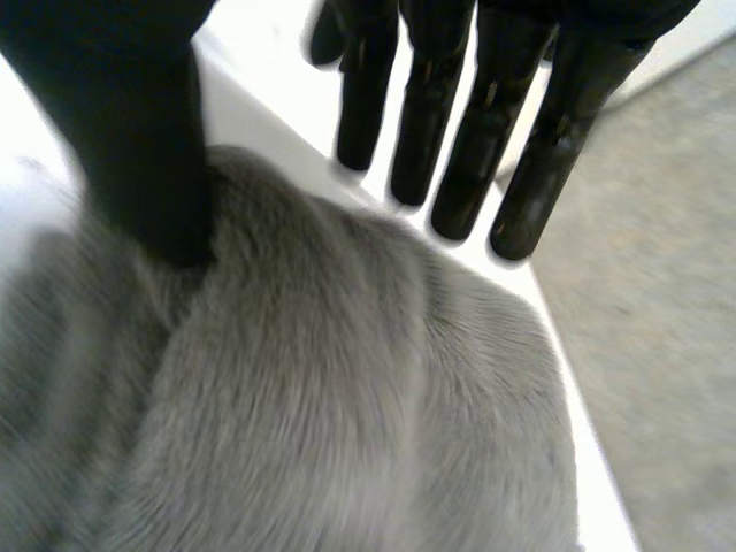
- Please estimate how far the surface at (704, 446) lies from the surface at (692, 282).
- About 8.5 in
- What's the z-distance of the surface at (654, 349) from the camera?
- About 24.2 in
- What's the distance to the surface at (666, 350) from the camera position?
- About 23.8 in
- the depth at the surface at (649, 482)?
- About 22.0 in
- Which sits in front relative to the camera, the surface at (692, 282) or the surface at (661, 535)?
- The surface at (661, 535)
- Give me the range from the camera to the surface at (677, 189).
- About 26.7 in
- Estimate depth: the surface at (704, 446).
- About 21.2 in
